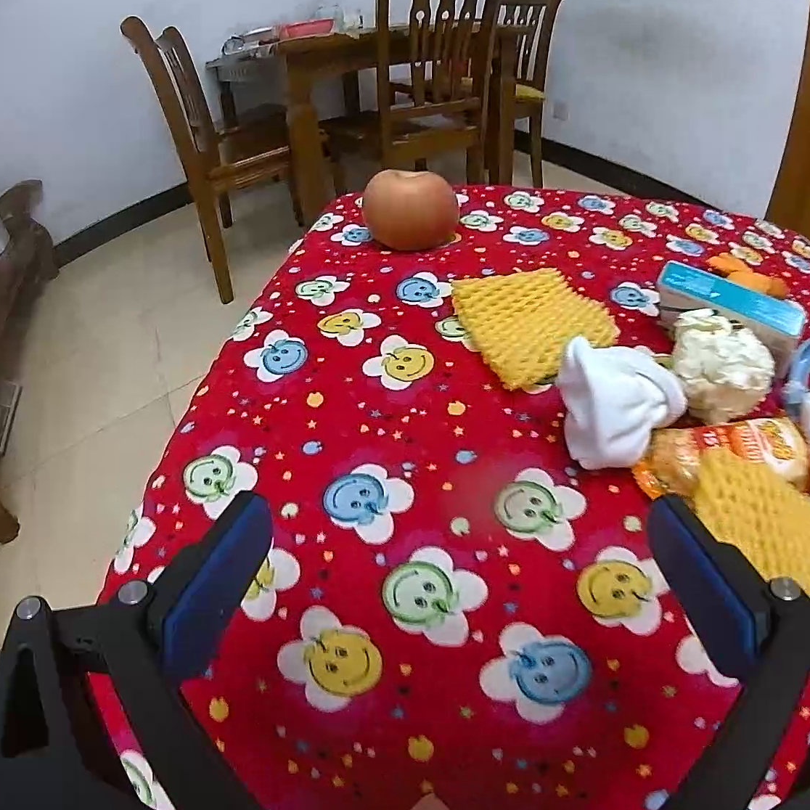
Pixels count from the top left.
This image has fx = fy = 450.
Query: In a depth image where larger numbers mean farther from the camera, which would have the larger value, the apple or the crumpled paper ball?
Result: The apple
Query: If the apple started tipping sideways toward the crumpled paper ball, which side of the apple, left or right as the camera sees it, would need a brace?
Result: Right
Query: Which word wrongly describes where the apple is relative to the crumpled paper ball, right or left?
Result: Right
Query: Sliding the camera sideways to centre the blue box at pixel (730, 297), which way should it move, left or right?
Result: Right
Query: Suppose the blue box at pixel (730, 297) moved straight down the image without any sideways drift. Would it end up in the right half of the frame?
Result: Yes
